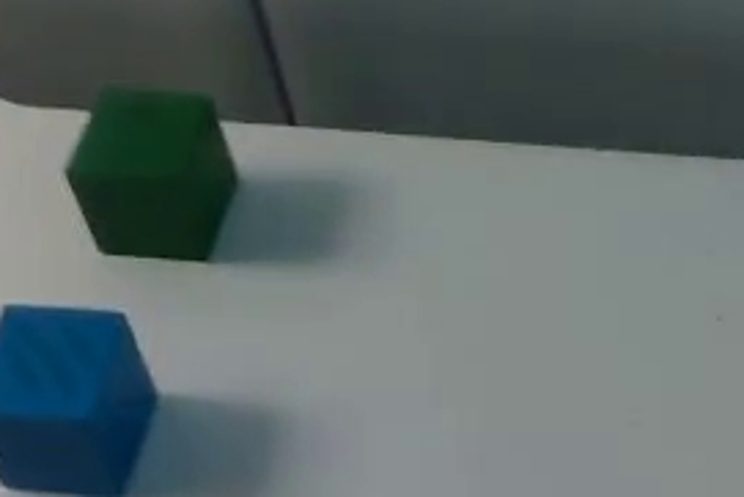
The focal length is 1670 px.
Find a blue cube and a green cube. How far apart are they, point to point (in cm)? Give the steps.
Blue cube: at (59, 405), depth ~ 59.3 cm
Green cube: at (149, 171), depth ~ 66.7 cm
Offset in the image plane ~ 9.2 cm
Depth offset = 66.7 - 59.3 = 7.4 cm
Straight-line distance = sqrt(offset in the image plane**2 + depth offset**2) = sqrt(9.2**2 + 7.4**2) = 11.8 cm
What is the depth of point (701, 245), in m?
0.661
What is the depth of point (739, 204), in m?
0.671
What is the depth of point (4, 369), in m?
0.608
